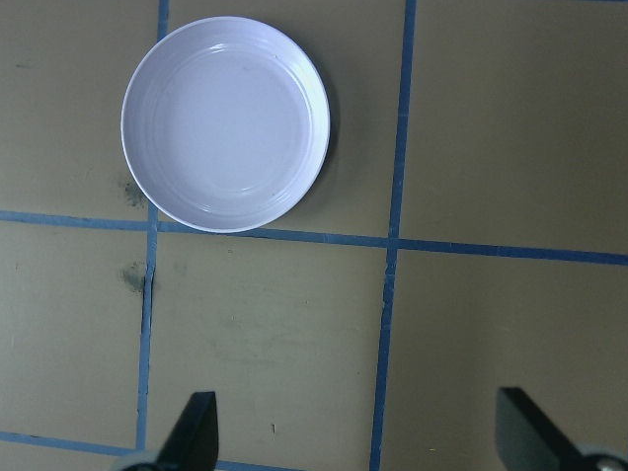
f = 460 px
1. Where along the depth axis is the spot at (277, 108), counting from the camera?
The depth is 44 centimeters.
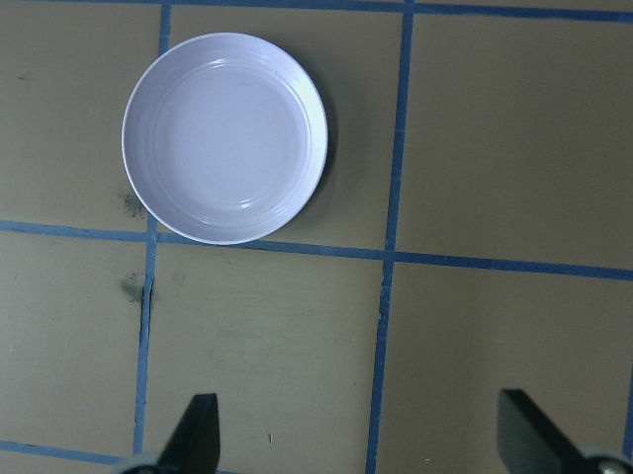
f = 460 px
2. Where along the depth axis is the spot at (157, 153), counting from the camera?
The depth is 45 centimeters.
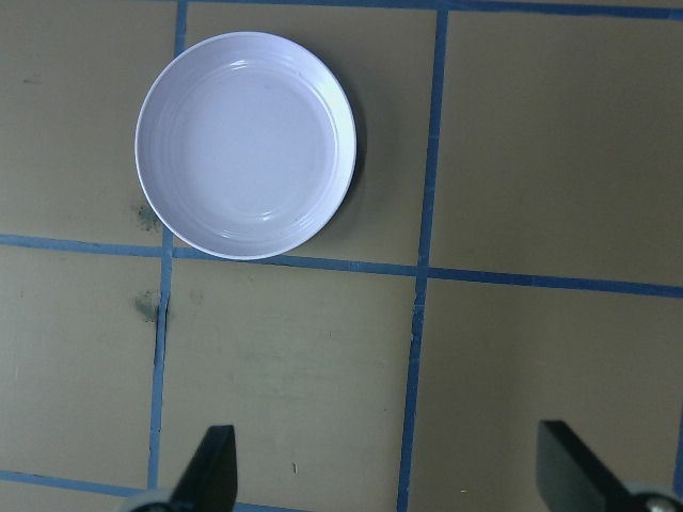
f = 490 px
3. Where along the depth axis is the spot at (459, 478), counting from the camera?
The depth is 45 centimeters.
